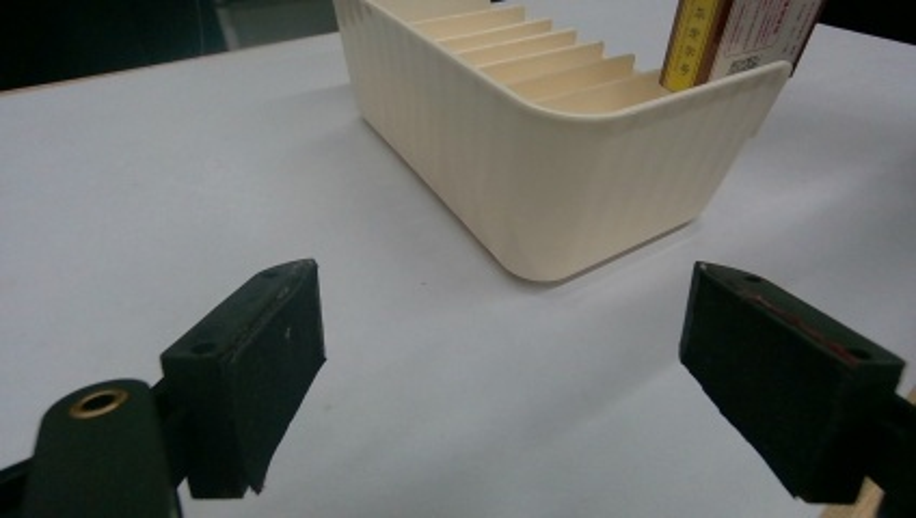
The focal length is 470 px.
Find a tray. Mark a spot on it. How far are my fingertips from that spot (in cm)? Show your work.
Where the fingertips would meet: at (498, 290), depth ≈ 11.4 cm
Tray: at (560, 184), depth ≈ 24.0 cm
Ahead = object depth - fingertip depth = 24.0 - 11.4 = 12.6 cm
Right of the fingertips ≈ 4.3 cm
Down from the fingertips ≈ -4.6 cm
Total distance = √(ahead² + right² + down²) = √(12.6² + 4.3² + (-4.6)²) = 14.1 cm
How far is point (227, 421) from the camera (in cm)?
6.4
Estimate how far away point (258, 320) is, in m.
0.072
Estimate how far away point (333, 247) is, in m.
0.320
